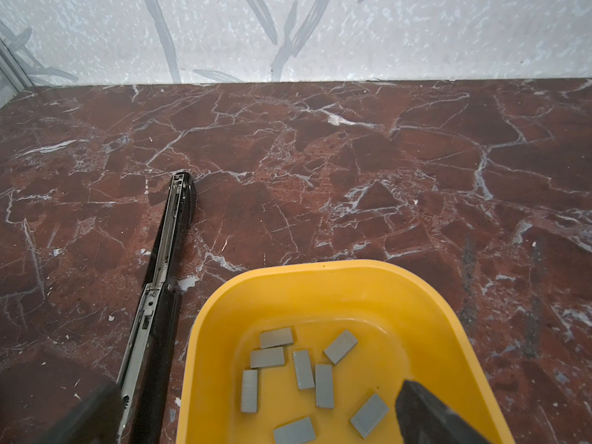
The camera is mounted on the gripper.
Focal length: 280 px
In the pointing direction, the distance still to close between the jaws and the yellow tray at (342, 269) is 10.2 centimeters.
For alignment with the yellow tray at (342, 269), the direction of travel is right.
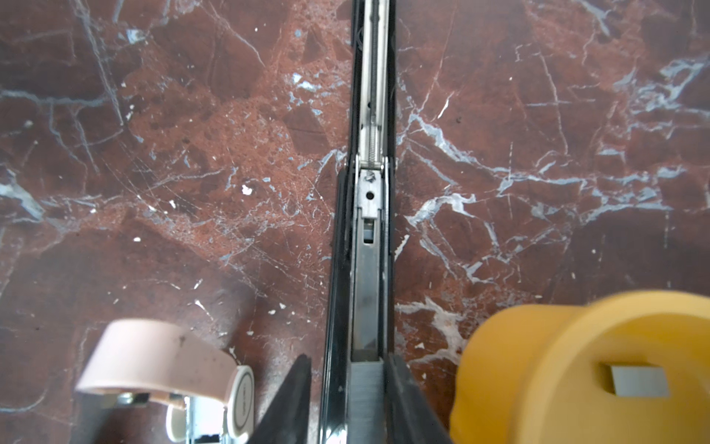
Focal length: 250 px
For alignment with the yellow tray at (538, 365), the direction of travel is right.
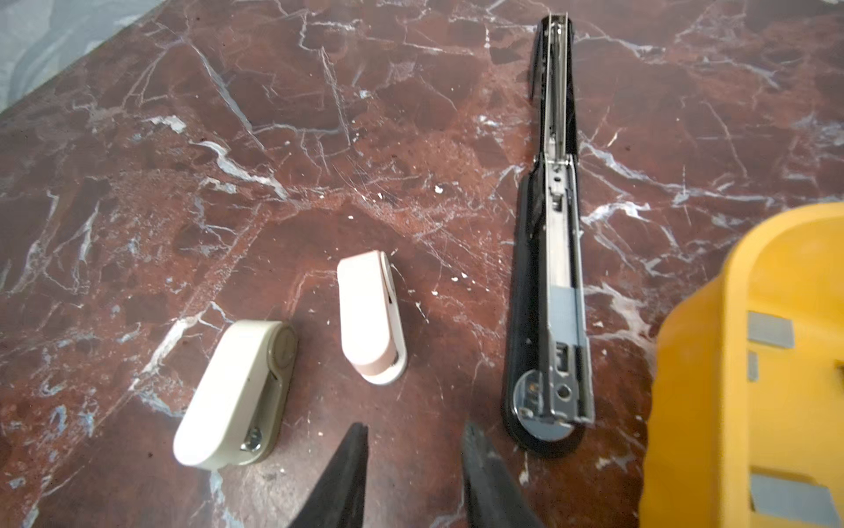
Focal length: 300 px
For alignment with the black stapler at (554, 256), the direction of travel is right.
